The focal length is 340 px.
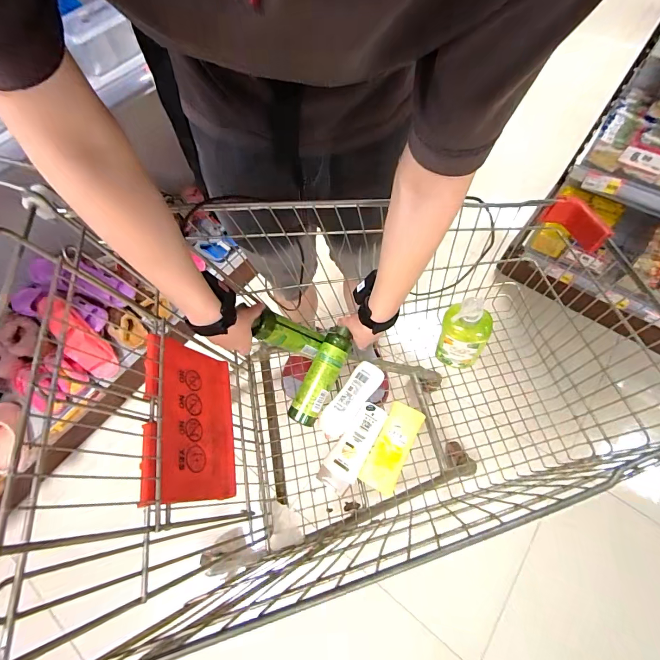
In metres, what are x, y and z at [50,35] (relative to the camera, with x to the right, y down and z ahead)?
(-0.194, -0.204, 0.234)

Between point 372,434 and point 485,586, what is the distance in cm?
64.7

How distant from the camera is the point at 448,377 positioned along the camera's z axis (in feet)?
2.26

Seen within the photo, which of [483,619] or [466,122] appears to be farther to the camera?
[483,619]

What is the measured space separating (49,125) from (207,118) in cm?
26.1

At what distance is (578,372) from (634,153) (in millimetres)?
696

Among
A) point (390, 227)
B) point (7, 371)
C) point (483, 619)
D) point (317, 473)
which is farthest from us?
point (7, 371)

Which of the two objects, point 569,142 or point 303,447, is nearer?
point 303,447

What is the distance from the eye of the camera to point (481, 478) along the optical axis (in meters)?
0.60

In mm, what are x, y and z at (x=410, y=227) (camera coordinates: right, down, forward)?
(89, -113, 371)

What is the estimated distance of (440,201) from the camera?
33.0cm

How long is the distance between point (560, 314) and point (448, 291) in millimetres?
197

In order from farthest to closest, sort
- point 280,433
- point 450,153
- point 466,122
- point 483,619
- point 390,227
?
point 483,619, point 280,433, point 390,227, point 450,153, point 466,122

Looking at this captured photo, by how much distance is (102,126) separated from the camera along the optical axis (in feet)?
0.94

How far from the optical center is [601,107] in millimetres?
1132

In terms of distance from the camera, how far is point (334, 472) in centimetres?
61.7

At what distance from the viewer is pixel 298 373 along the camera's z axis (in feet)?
4.11

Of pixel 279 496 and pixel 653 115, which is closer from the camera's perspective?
pixel 279 496

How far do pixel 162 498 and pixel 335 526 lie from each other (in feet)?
1.12

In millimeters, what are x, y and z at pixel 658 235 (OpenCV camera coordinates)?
(1050, -302, 1077)

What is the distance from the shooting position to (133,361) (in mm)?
1056

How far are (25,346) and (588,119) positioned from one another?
1971 mm

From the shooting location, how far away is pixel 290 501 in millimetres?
631
